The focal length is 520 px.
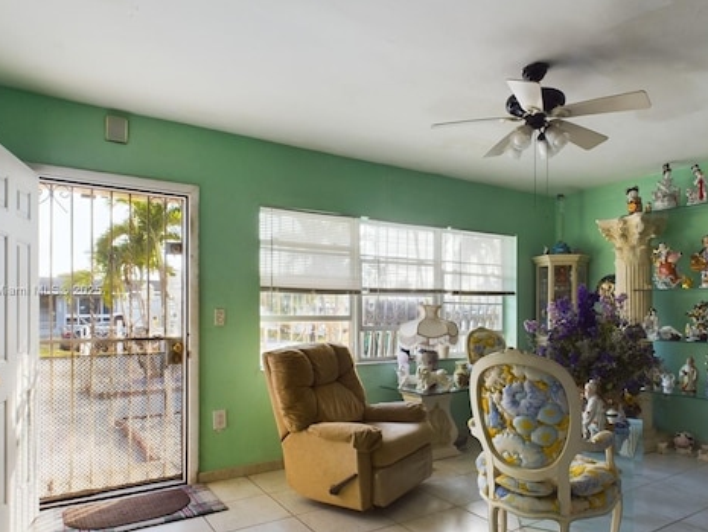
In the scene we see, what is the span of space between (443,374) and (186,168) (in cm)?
249

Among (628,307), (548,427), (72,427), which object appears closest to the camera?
(548,427)

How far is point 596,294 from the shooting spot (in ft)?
8.12

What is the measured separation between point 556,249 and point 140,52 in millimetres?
4312

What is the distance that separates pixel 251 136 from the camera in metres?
4.02

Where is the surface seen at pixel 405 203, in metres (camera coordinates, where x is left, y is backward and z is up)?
(-0.49, -4.80, 0.57)

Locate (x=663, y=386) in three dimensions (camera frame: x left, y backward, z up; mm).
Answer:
(-2674, -4268, -1039)

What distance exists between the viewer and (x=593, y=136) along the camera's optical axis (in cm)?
270

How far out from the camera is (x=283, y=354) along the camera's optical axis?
339 cm

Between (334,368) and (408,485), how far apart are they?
94 cm

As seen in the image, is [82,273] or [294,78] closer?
[294,78]

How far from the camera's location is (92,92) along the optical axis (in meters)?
3.27

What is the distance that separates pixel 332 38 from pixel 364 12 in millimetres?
280

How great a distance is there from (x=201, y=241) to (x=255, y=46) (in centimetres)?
158

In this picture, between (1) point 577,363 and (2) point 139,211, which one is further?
(2) point 139,211

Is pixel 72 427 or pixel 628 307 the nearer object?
pixel 72 427

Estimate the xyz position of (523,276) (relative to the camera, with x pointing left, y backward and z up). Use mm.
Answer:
(-1841, -5533, -118)

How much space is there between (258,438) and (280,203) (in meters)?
1.79

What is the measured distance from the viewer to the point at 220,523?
9.83 ft

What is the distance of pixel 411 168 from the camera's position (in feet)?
15.8

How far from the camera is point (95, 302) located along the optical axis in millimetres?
3971

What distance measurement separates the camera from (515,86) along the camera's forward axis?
2369mm

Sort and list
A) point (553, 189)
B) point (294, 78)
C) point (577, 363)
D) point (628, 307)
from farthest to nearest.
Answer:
point (553, 189)
point (628, 307)
point (294, 78)
point (577, 363)
